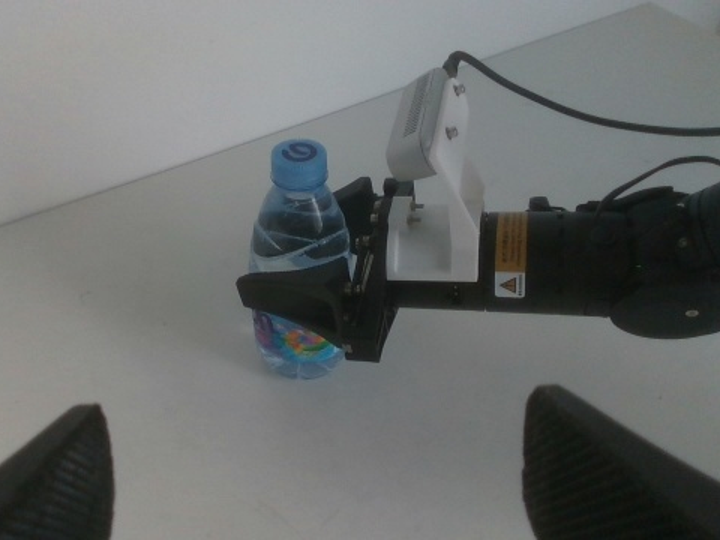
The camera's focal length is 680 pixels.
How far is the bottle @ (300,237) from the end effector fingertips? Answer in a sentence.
From the end effector fingertips to the bottle @ (300,237) it is 10.2 inches.
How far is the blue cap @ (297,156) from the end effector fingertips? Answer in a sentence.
From the end effector fingertips to the blue cap @ (297,156) it is 9.9 inches.
